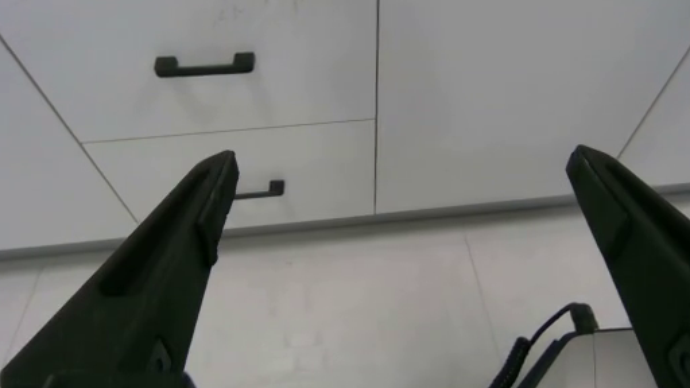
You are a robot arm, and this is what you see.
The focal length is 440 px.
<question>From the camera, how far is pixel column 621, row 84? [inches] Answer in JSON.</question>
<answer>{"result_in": 21.7}</answer>
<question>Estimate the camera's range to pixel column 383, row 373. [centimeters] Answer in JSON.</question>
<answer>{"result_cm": 67.7}</answer>
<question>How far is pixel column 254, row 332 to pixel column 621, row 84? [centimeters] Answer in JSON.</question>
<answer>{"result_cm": 65.1}</answer>
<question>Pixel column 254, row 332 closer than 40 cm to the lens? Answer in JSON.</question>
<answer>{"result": false}</answer>
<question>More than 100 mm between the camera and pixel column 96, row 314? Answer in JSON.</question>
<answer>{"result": false}</answer>
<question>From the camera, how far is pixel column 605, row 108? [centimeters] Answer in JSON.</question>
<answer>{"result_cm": 58.2}</answer>
